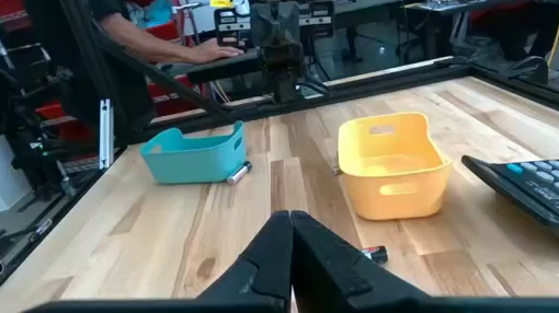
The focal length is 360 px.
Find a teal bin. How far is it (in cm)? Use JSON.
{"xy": [185, 160], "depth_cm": 50.9}
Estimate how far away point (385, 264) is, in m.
0.31
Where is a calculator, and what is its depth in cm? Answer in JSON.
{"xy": [554, 187], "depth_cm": 30.4}
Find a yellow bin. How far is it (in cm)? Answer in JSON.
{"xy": [396, 141], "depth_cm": 44.8}
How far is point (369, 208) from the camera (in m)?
0.35
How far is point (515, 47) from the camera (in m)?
2.64
